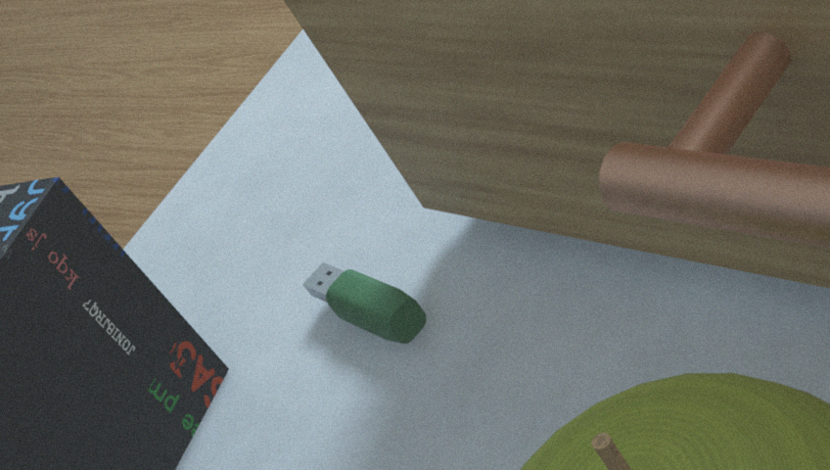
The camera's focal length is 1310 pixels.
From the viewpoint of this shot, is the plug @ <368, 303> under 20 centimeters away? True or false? false
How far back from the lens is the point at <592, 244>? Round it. ~31 centimeters
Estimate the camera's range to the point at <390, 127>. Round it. ~31 centimeters
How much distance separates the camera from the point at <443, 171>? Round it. ~31 centimeters
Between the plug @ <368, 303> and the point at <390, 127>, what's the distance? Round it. ~4 centimeters
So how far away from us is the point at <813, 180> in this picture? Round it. ~18 centimeters
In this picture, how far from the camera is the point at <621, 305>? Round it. ~29 centimeters
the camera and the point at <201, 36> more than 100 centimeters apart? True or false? true
